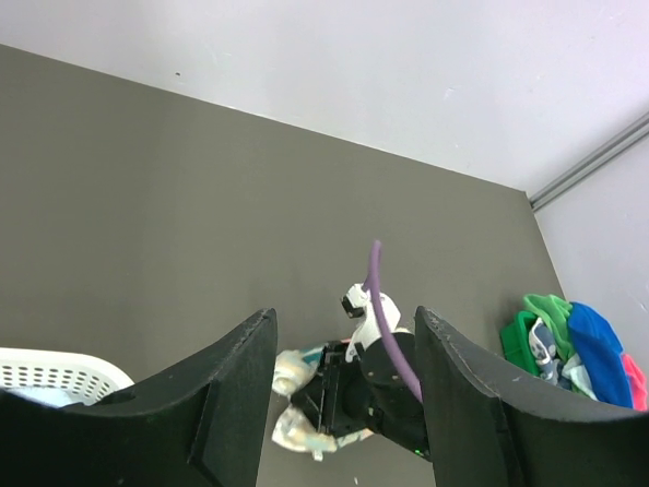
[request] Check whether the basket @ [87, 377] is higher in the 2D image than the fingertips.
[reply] no
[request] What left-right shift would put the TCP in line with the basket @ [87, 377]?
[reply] 24.1 centimeters left
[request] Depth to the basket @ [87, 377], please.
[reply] 39.7 centimeters
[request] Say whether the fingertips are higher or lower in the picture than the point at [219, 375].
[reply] higher
